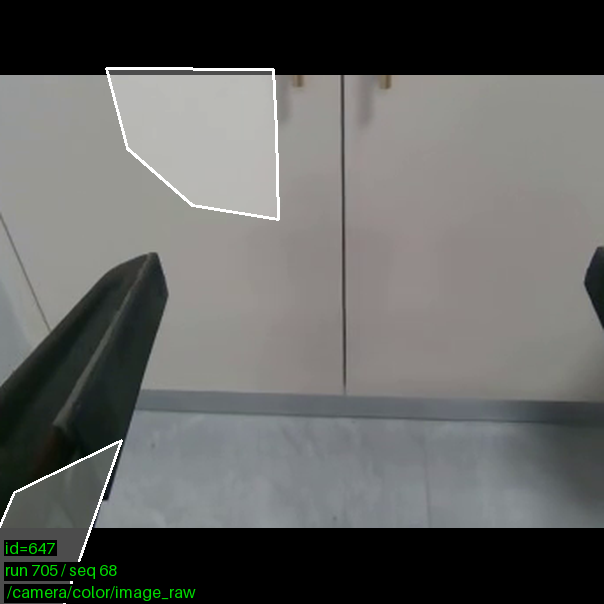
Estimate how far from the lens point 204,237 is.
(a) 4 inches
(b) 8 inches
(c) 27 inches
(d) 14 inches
c

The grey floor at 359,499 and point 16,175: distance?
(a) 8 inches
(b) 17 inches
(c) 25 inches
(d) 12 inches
c

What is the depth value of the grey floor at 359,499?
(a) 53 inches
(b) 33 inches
b

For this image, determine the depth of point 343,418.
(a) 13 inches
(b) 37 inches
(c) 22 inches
b

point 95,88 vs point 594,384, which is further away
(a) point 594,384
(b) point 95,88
a

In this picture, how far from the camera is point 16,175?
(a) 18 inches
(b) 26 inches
b

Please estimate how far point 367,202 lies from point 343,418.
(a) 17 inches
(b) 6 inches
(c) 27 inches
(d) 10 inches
a

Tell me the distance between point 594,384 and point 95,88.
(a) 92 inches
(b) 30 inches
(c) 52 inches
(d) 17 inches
b

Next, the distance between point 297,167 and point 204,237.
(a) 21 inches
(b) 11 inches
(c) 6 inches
c

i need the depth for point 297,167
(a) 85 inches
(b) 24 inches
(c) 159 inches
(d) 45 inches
b

